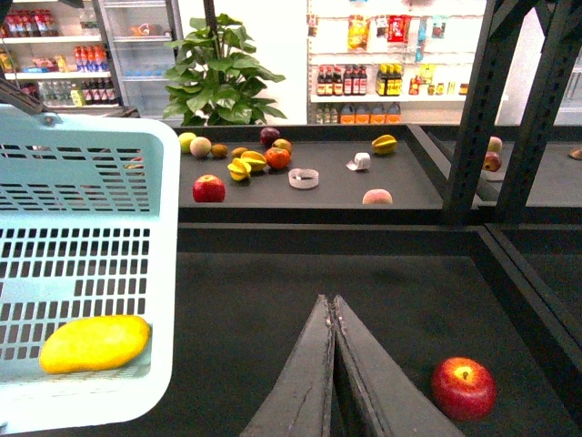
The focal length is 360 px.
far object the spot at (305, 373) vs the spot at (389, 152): spot at (389, 152)
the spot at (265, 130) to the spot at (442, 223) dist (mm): 827
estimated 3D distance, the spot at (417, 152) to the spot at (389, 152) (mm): 101
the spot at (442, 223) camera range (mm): 840
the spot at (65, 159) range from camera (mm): 416
